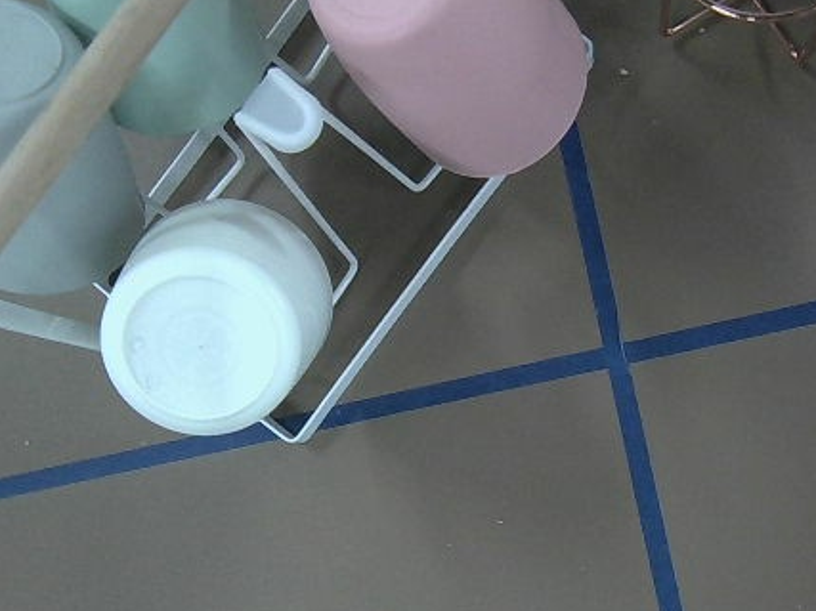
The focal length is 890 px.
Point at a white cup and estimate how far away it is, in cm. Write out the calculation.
Pixel: (222, 300)
Opposite edges: (128, 259), (301, 375)
Span in the image = sqrt((301 - 128)**2 + (375 - 259)**2) = 208 px
Physical span ~ 6.0 cm
Depth = focal length * physical span / span in the image = 890 * 6.0 / 208 = 25.7 cm
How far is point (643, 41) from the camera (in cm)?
40.2
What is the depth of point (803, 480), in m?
0.387
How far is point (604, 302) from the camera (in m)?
0.401
